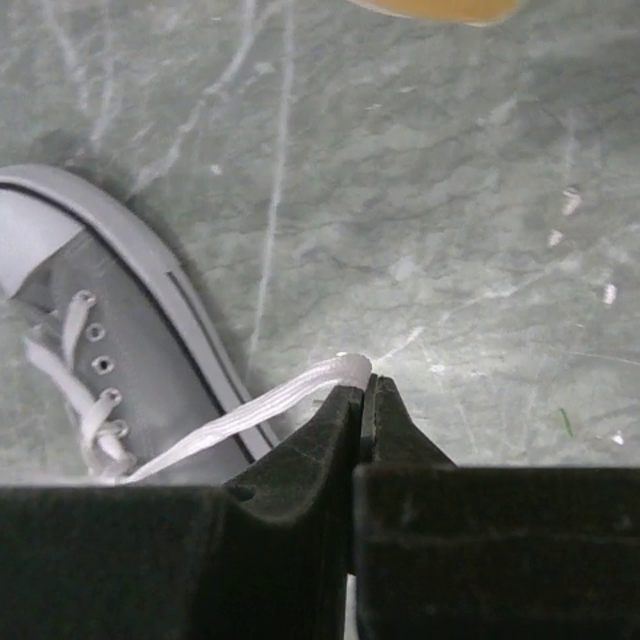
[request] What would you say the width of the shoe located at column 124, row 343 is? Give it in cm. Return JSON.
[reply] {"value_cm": 8.4}
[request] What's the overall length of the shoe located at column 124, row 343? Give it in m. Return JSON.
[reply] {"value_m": 0.157}
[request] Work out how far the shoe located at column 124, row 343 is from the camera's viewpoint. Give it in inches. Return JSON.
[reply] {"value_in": 11.1}
